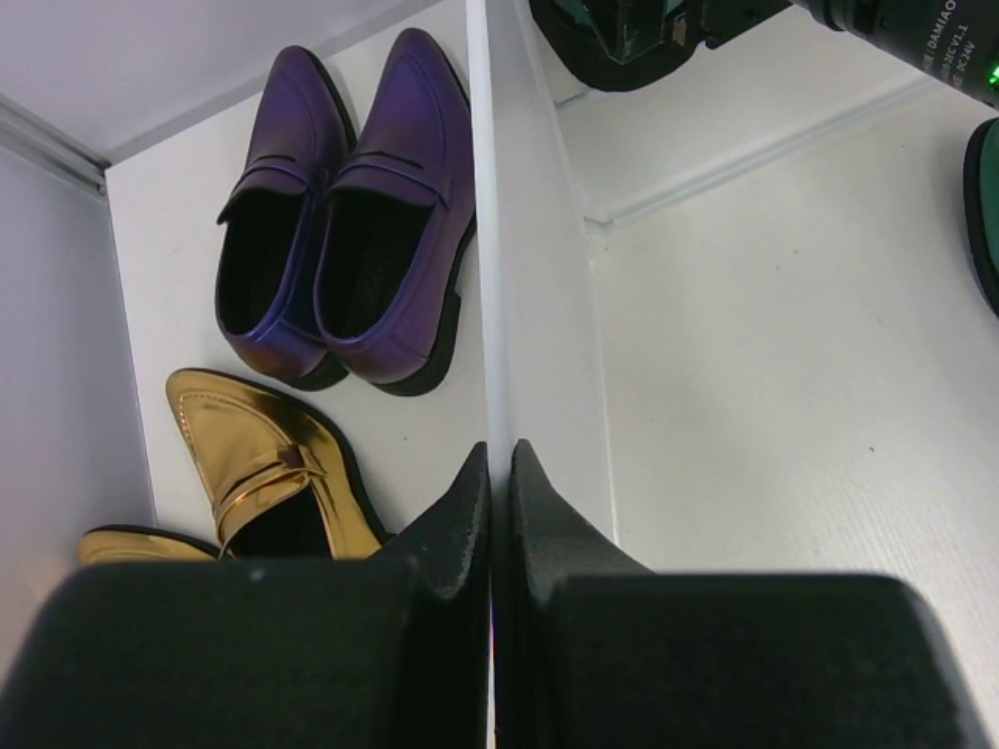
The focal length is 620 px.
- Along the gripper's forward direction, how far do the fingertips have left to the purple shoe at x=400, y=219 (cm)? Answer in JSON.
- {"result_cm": 29.9}
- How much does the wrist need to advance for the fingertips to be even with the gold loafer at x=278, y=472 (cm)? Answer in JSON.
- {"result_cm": 13.7}
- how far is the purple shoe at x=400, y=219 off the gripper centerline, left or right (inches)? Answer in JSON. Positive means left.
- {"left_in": 3.0}
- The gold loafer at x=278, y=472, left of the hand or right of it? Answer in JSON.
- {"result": "left"}
